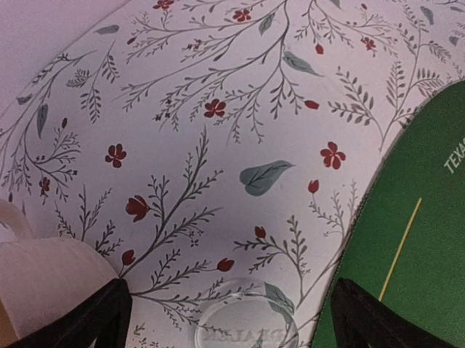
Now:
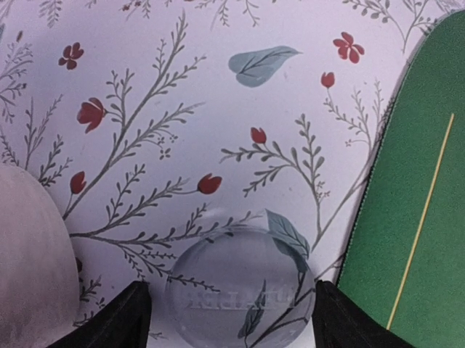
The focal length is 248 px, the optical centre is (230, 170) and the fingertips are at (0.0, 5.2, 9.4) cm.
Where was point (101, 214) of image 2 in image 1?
[147, 281]
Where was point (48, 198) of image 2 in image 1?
[109, 267]
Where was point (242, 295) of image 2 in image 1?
[247, 338]
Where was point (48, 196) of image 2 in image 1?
[109, 265]
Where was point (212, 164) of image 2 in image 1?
[227, 252]
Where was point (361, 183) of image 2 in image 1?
[334, 263]
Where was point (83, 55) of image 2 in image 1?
[126, 157]
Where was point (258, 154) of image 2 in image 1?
[259, 245]
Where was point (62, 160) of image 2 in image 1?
[114, 239]
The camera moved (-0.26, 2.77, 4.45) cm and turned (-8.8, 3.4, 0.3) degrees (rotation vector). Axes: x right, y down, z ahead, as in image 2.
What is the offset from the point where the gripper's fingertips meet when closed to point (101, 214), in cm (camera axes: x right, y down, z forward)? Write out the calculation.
Match in image 1: (147, 281)
Lens distortion: large, but it mostly cancels out here
With the camera's turn undone = (147, 281) rotated by (8.8, -3.4, -0.3) degrees = (136, 240)
Disparity in x = 136 - 101 = 35 px
Pixels from centre = 136 - 230 = -94 px
Depth = (focal length * move right - pixels from centre * move ahead) / disparity = (248 * (-0.26) - (-94) * 4.45) / 35 = (-64.48 - (-418.3)) / 35 = 353.82 / 35 = 10.1 cm
Right of the camera: about -5.9 cm
Down from the camera: about 2.0 cm
Offset = (right, down, depth) - fingertips = (-5.9, 2.0, 10.1) - (0.0, 5.2, 9.4) = (-5.9, -3.2, 0.7) cm
Between the fingers? no
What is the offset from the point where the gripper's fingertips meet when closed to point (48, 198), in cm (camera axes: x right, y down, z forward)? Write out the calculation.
Match in image 1: (109, 267)
Lens distortion: too large to triangulate
Depth: about 9.2 cm
Right of the camera: about -8.4 cm
Down from the camera: about 1.3 cm
Offset = (right, down, depth) - fingertips = (-8.4, 1.3, 9.2) - (0.0, 5.2, 9.4) = (-8.4, -3.9, -0.2) cm
Between the fingers? no
